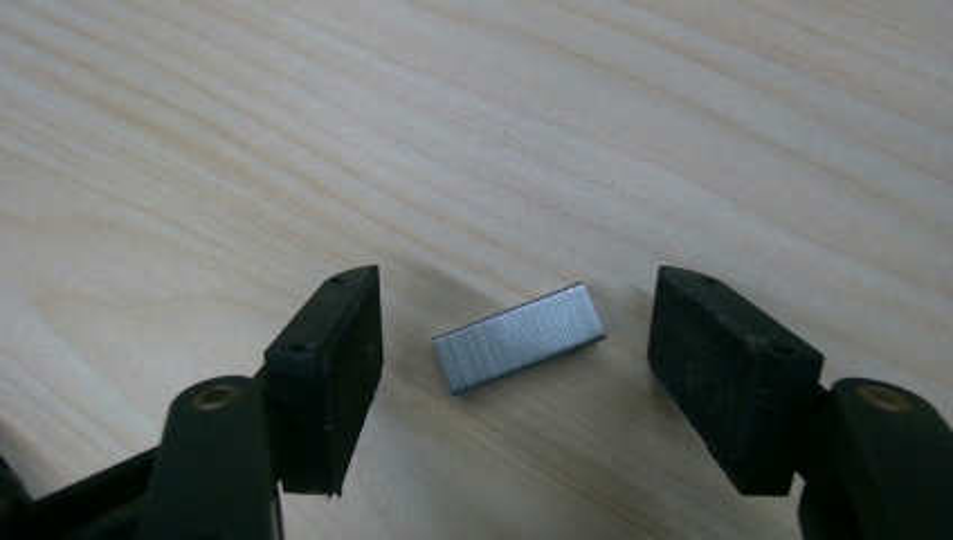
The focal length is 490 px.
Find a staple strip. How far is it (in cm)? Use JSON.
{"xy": [518, 336], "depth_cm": 9.9}
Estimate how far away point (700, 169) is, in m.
0.112
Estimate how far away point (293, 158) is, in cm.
12.3
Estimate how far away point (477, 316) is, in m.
0.111
